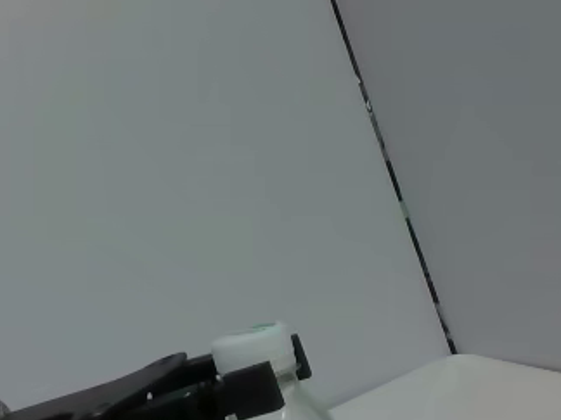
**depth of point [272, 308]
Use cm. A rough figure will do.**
About 91 centimetres from the camera.

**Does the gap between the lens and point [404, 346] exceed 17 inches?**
yes

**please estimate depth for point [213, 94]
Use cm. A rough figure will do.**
Estimated at 89 centimetres.

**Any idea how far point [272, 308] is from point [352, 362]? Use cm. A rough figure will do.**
They're about 9 centimetres apart.

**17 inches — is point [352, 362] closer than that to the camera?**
no

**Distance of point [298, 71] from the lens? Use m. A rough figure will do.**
The depth is 0.92 metres.

